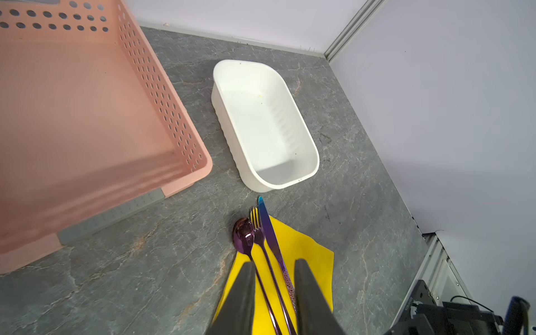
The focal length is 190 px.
[INFO] lateral move to align with the yellow paper napkin near (x=298, y=247): right by 5 centimeters
[INFO] the pink perforated basket near (x=99, y=136) side relative to gripper (left/right): left
[INFO] the white tub near (x=272, y=147) or the knife near (x=265, y=218) closer to end-of-arm tool: the knife
[INFO] the pink perforated basket near (x=99, y=136) forward distance from tips along the tool axis: 19 centimeters
[INFO] the yellow paper napkin near (x=298, y=247) z-depth: 35 centimeters
